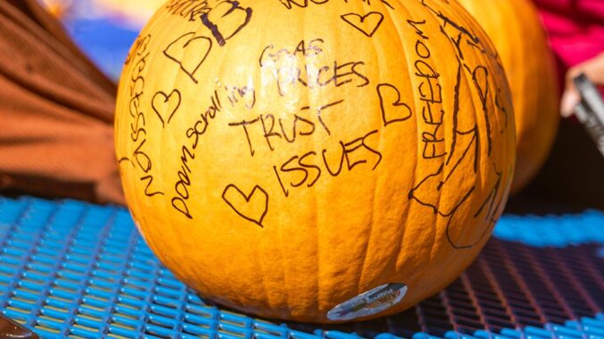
<question>Tell me the actual length of the white sticker on pumpkin @ (x=369, y=302).
(a) 37 millimeters
(b) 52 millimeters</question>
<answer>b</answer>
